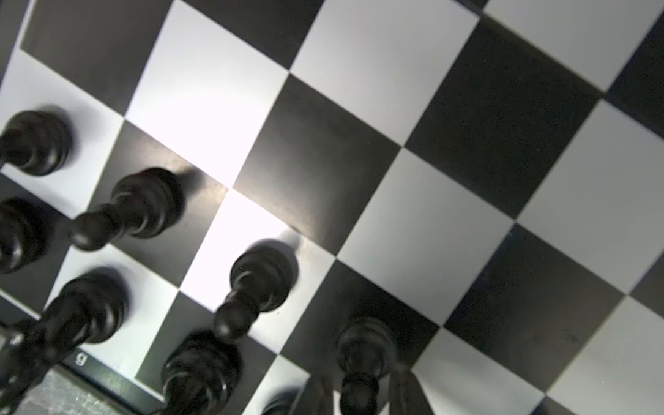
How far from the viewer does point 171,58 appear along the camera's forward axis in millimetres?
99

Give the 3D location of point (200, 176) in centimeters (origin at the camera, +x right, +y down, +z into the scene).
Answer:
(-3.3, -0.8, 10.7)

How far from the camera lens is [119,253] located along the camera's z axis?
4.62 inches

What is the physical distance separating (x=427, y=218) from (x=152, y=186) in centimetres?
6.8

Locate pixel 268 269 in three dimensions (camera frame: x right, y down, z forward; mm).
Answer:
(-15, 14, 104)

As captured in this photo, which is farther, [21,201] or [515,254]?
[21,201]

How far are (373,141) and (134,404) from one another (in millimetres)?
102

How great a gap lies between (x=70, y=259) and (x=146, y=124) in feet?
0.144

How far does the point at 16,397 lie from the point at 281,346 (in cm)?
5.7

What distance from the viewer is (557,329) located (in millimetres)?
102

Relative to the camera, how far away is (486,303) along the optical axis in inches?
4.05

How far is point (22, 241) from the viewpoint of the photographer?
116mm

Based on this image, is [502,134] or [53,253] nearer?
[502,134]

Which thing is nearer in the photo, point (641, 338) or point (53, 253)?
point (641, 338)

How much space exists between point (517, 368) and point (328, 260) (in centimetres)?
5.4

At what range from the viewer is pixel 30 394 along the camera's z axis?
16.1cm

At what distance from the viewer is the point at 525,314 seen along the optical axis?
0.102 metres

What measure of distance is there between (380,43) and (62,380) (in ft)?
0.502

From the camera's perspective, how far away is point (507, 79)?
0.284 feet

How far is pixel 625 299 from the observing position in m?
0.097

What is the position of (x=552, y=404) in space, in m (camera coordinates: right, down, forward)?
(0.057, 0.047, 0.108)
